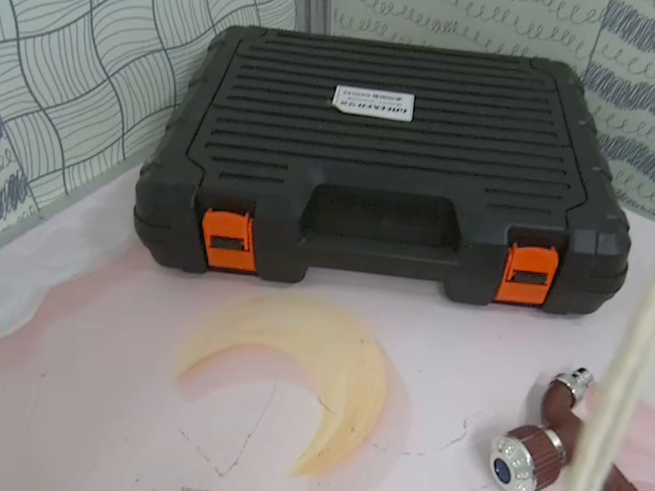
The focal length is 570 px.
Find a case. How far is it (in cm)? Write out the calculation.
Position in the image: (395, 159)
Edges: (158, 142), (615, 194)
Span in the image = √((615 − 158)² + (194 − 142)²) = 460 px
True span ≈ 35.3 cm
Distance from the camera = focal length × true span / span in the image = 570 × 35.3 / 460 = 43.7 cm
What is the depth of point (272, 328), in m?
0.434
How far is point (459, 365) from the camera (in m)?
0.423
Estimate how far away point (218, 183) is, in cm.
41.0
